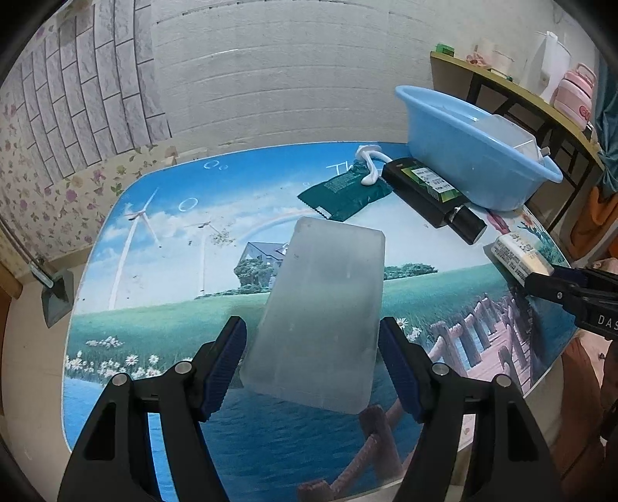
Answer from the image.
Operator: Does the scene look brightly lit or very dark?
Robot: Brightly lit
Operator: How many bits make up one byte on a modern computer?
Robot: Eight bits
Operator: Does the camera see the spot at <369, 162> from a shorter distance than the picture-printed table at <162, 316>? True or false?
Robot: false
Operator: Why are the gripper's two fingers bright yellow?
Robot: The gripper's fingers aren't yellow; they are black with dark blue-grey pads.
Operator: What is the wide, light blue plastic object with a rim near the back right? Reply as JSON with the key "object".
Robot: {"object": "basin"}
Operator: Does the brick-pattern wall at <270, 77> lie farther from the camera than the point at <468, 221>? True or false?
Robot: true
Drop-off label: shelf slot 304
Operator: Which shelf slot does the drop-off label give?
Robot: Shelf slot 304
